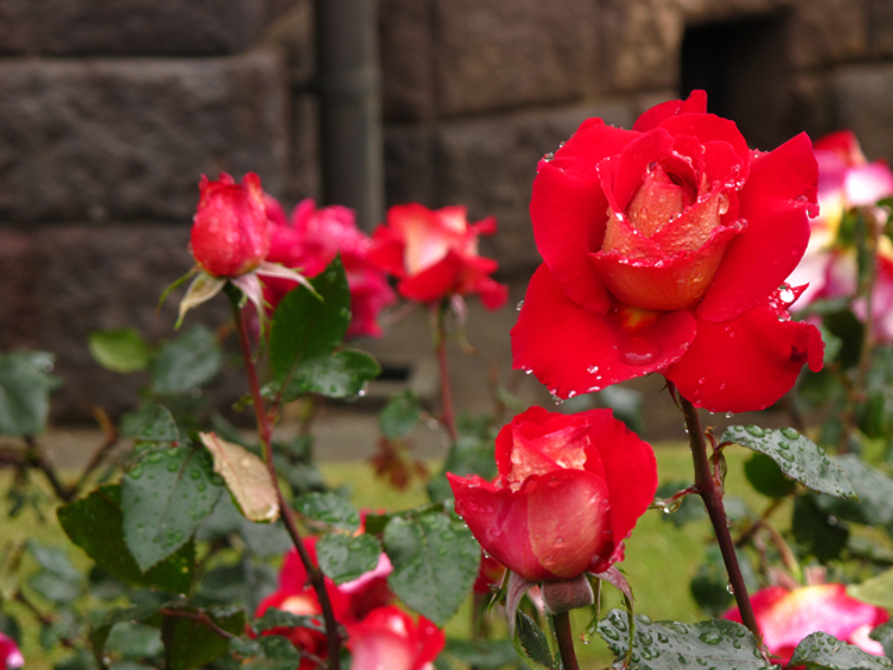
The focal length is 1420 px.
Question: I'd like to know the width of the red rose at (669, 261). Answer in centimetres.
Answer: About 11.2 cm across.

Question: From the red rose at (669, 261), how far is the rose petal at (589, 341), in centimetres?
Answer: They're about 4.0 cm apart.

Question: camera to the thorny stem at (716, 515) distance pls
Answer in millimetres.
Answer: It's roughly 501 mm from the lens.

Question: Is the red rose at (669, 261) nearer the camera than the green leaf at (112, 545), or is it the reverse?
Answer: The red rose is the nearer one.

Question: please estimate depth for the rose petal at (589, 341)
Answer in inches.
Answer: Roughly 19.1 in.

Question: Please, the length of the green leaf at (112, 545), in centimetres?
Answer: Probably 6.5 cm.

